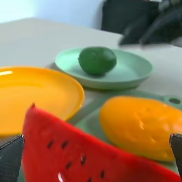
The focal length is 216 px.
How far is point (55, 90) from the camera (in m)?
0.355
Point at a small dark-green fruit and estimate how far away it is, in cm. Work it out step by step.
Pixel: (97, 60)
Edges: (78, 61), (116, 61)
Span in the image = 116 − 78 = 38 px
Real span ≈ 7.0 cm
Depth = focal length × real span ÷ span in the image = 216 × 7.0 ÷ 38 = 39.8 cm
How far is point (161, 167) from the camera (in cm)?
11.3
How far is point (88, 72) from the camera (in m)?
0.402
